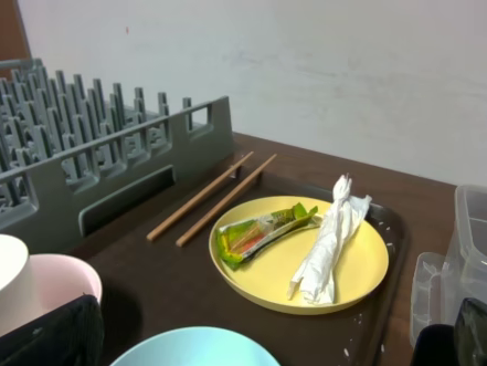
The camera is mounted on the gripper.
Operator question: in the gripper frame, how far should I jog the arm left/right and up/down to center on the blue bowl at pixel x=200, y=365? left: 5.0 cm; down: 13.1 cm
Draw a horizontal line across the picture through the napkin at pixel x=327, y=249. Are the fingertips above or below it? below
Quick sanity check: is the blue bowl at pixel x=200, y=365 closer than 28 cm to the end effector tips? yes
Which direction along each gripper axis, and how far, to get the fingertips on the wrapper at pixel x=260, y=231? left: 1.7 cm; down: 12.4 cm; forward: 26.7 cm
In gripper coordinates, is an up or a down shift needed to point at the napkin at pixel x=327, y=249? down
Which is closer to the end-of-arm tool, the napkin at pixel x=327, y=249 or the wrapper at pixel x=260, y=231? napkin
